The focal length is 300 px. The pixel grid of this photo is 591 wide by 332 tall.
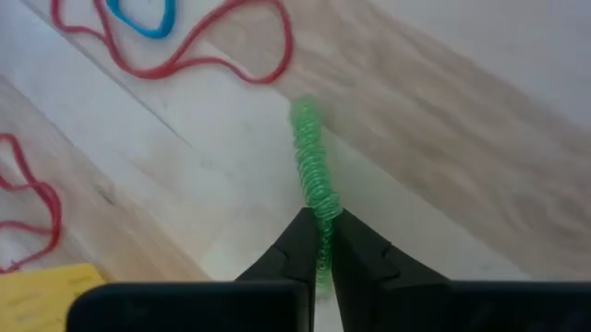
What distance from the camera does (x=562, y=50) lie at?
9.3 cm

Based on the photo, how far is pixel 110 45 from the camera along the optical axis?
0.154 meters

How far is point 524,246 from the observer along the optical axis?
99mm

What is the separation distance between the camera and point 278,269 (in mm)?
62

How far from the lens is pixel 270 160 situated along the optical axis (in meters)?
0.128

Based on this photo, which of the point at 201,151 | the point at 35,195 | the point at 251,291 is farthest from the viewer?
the point at 35,195

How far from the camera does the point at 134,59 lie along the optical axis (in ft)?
0.492

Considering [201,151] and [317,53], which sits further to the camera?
[201,151]

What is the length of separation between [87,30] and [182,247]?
128mm

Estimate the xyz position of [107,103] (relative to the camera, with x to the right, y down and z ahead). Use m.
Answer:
(-0.101, -0.035, 0.157)

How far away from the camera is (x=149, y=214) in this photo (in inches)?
5.95

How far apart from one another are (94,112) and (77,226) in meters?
0.066

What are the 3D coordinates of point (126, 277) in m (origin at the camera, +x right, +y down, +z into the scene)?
(-0.091, 0.058, 0.158)

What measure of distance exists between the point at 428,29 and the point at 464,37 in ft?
0.040

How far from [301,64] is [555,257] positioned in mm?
112

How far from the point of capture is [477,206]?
103 mm

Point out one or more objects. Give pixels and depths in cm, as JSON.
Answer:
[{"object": "table", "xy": [443, 185], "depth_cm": 10.6}]

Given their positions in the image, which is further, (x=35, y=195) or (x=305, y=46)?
(x=35, y=195)
